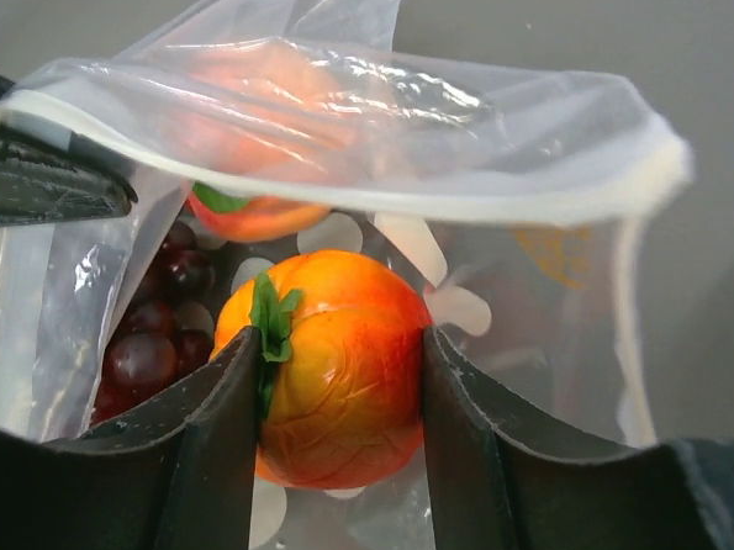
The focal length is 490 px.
The difference in camera distance, pixel 547,300 minus pixel 258,423, is 7.7 centimetres.
The picture puts pixel 698,423 at a depth of 17.6 centimetres.
The camera is separated from pixel 6,168 by 7.9 centimetres.
Between pixel 212,215 and pixel 295,268, the nearer to the camera turns out to be pixel 295,268.
